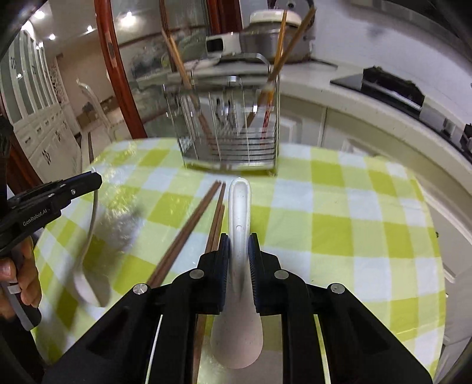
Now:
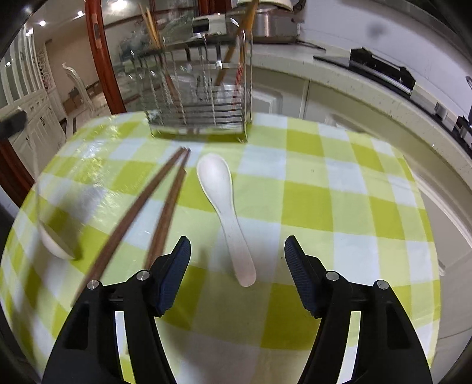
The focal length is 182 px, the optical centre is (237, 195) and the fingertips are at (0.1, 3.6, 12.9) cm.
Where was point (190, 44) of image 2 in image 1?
[224, 86]
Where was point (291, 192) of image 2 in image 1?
[318, 223]
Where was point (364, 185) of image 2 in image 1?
[380, 212]
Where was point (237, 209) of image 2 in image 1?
[274, 242]
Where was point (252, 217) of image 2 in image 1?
[287, 248]
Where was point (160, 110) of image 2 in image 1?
[192, 141]
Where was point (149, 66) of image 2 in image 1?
[182, 103]
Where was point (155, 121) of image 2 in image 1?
[189, 154]
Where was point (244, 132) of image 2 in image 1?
[274, 167]
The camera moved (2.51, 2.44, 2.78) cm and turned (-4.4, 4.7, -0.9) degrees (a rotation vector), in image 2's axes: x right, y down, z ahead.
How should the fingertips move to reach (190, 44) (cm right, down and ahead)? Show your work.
In image 1: (224, 86)
Lens distortion: too large to triangulate
Estimated depth ≈ 13.6 cm
Right of the camera ≈ -4.9 cm
Down from the camera ≈ -15.6 cm
Offset = (right, down, depth) - fingertips = (-4.9, -15.6, 13.6) - (0.1, 3.6, 12.9) = (-5.0, -19.2, 0.7) cm
Between the fingers? no
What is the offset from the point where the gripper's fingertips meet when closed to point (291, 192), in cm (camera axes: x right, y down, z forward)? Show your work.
In image 1: (318, 223)
Lens distortion: too large to triangulate
Estimated depth ≈ 19.5 cm
Right of the camera = (x - centre x) * depth / focal length = (291 - 237) * 19.5 / 182 = 5.8 cm
Down from the camera = (y - centre y) * depth / focal length = (192 - 195) * 19.5 / 182 = -0.3 cm
Offset = (right, down, depth) - fingertips = (5.8, -0.3, 19.5) - (0.1, 3.6, 12.9) = (5.7, -3.9, 6.6) cm
Between the fingers? no
